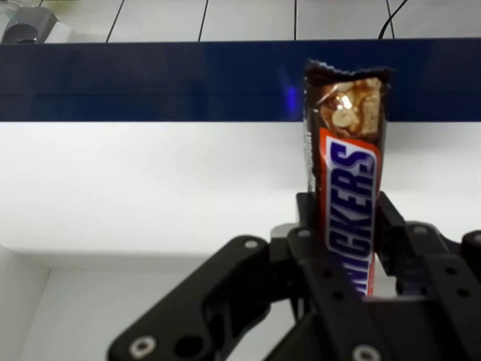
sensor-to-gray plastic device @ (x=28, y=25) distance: 64.5 centimeters
